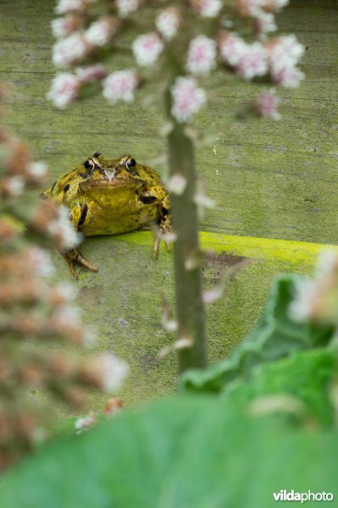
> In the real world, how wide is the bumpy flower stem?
0.009 m
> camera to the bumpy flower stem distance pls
0.511 m
